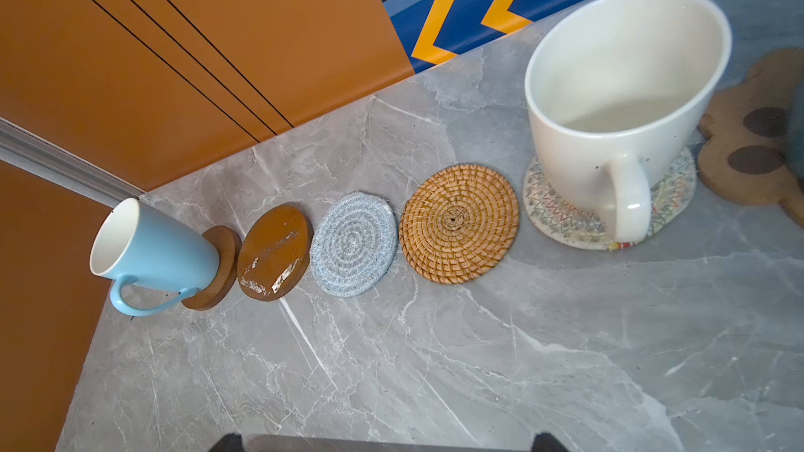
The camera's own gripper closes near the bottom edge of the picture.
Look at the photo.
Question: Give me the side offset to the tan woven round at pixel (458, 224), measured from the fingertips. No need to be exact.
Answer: Maybe 6 centimeters to the right.

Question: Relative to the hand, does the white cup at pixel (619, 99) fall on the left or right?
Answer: Looks like right.

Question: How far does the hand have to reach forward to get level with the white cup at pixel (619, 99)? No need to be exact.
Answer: The white cup at pixel (619, 99): 16 centimeters.

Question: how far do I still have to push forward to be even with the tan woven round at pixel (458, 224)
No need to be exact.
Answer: 21 centimeters ahead.

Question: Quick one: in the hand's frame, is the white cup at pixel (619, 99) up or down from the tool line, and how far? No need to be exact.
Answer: Shift 8 centimeters up.

